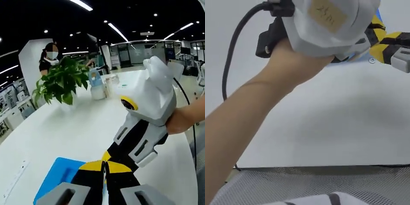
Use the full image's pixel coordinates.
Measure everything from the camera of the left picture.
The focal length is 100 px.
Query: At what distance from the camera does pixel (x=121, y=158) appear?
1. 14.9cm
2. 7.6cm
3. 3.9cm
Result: 1
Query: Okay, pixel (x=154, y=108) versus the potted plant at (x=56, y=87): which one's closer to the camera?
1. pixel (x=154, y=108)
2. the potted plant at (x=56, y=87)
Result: 1
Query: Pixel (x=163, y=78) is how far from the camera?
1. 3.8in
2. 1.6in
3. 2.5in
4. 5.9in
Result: 1
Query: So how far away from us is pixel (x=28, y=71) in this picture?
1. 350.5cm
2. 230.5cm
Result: 2
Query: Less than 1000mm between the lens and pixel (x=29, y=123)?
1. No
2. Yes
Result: 2
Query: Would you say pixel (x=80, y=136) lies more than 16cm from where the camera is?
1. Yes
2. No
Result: 1
